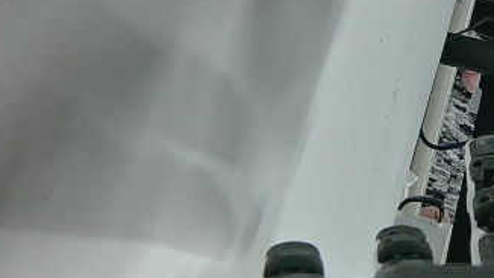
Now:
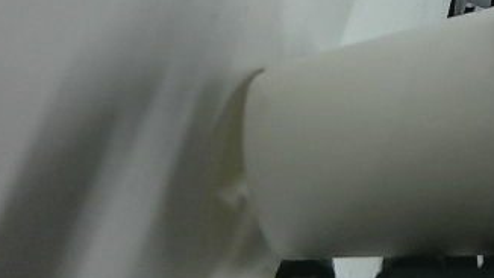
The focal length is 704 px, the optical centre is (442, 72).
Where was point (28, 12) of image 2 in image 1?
out of view
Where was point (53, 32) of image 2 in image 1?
out of view
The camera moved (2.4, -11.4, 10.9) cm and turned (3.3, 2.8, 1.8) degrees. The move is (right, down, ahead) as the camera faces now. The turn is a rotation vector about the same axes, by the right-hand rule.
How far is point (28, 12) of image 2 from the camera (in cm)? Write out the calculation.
Match in image 1: out of view, so can't triangulate
Depth ≈ 13.0 cm
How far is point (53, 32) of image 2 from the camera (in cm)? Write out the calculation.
Match in image 1: out of view, so can't triangulate
Depth ≈ 13.9 cm
